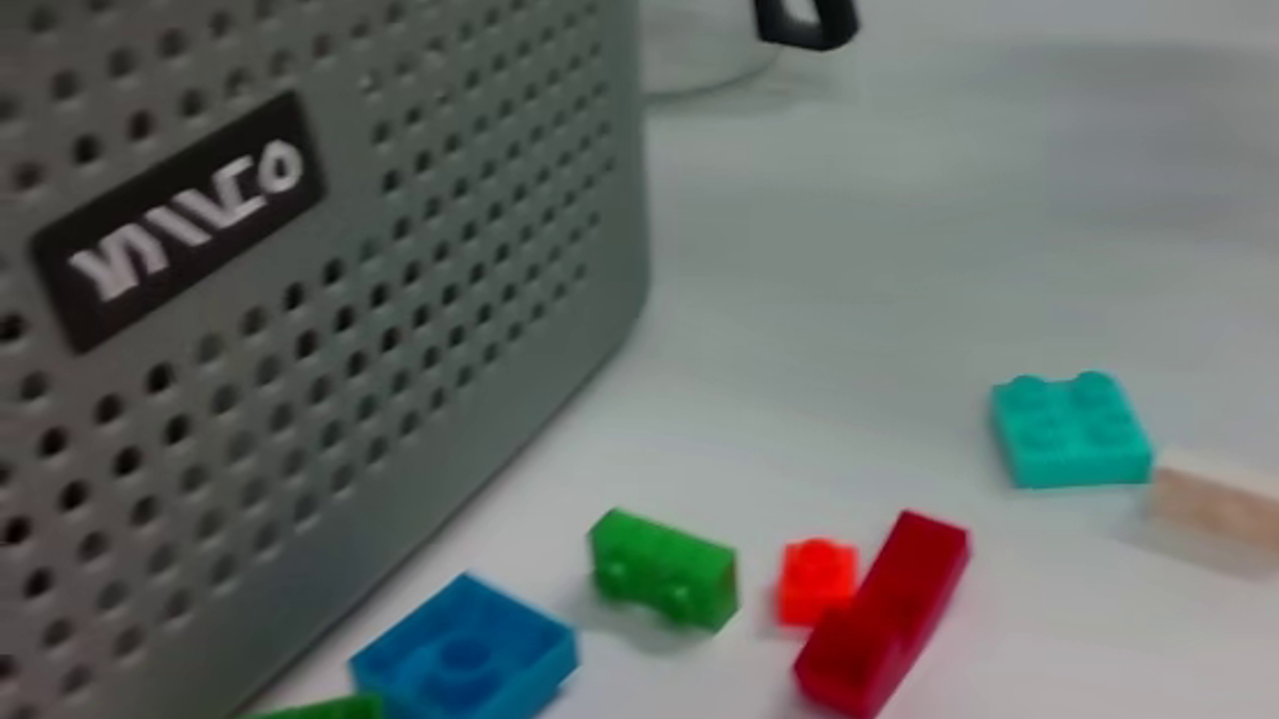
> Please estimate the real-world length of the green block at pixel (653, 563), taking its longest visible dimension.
3.3 cm or so.
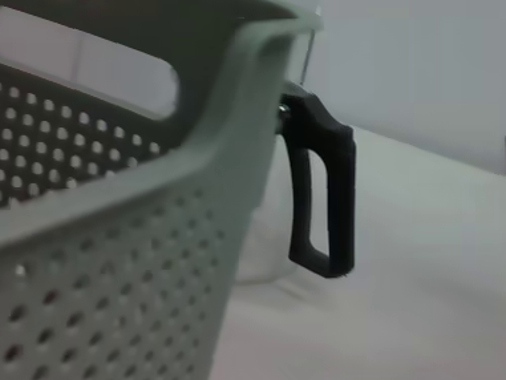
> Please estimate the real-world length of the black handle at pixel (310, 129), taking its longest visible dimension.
10.9 cm or so.
